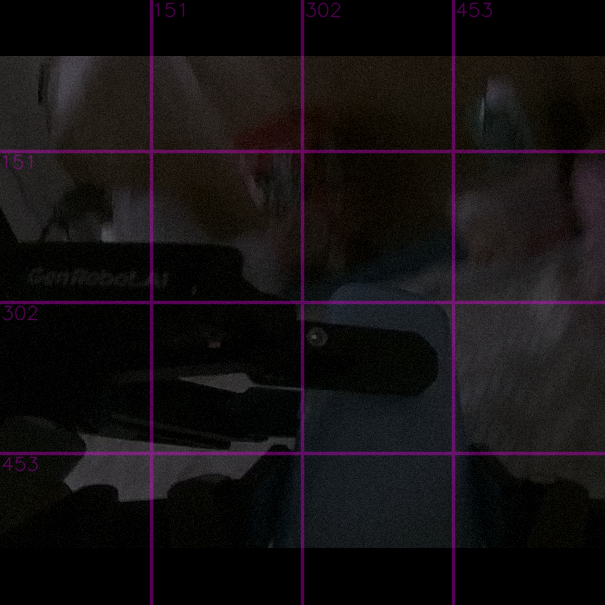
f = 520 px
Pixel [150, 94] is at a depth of 69 centimeters.
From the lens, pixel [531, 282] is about 27 centimeters away.
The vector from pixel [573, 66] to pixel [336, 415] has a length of 47 centimeters.
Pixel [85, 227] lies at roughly 72 centimeters from the camera.
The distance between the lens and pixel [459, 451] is 12 centimeters.
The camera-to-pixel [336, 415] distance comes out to 13 centimeters.
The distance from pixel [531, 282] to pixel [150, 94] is 62 centimeters.
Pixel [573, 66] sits 42 centimeters from the camera.
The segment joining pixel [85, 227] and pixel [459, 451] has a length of 71 centimeters.
